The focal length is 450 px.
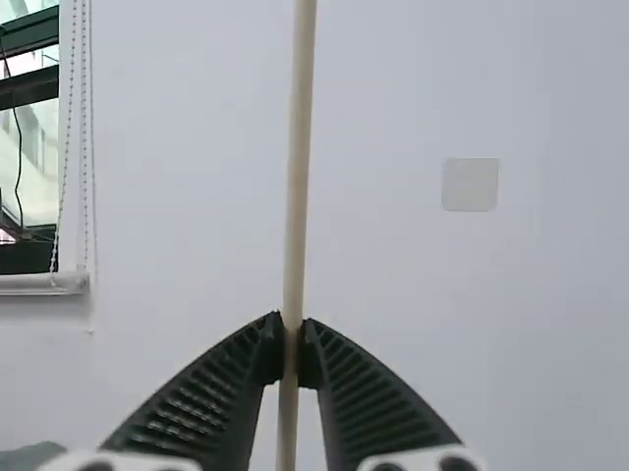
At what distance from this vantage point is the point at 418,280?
1.637 ft

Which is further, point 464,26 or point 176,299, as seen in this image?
point 176,299

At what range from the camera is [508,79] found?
47.0cm

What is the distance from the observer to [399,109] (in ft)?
1.643

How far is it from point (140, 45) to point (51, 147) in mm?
374

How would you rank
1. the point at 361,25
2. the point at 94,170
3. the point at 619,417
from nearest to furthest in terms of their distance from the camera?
the point at 619,417 → the point at 361,25 → the point at 94,170

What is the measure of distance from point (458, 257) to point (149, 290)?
39.8 cm

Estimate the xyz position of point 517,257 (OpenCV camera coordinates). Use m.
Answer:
(0.217, 0.029, 0.468)

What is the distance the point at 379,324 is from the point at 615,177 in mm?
282

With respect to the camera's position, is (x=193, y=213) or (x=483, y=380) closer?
(x=483, y=380)

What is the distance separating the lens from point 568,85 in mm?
454

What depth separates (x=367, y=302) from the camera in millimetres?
516

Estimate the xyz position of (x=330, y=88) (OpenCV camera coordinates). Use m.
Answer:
(0.025, -0.165, 0.522)

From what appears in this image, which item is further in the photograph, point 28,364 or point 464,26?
point 28,364

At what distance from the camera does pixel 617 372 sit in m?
0.436

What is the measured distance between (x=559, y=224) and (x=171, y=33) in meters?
0.517

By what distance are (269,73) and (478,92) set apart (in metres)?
0.242

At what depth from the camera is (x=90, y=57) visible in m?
0.623

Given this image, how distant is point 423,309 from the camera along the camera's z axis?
0.498 metres

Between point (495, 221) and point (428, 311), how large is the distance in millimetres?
122

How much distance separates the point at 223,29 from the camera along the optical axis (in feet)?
1.847

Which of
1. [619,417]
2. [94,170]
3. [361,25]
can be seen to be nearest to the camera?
[619,417]

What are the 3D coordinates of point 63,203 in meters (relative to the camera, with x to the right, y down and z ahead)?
(-0.352, -0.037, 0.641)
